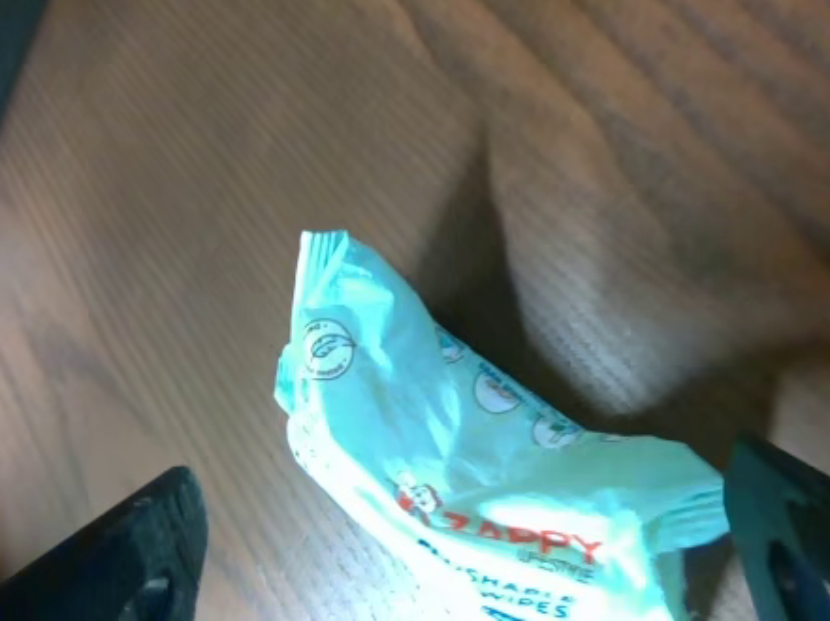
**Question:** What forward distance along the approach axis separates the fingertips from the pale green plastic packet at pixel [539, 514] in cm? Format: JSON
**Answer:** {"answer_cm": 1.6}

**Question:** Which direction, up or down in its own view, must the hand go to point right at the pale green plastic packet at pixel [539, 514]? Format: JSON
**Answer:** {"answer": "down"}

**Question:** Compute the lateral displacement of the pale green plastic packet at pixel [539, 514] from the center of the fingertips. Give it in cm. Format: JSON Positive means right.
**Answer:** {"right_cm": 1.8}

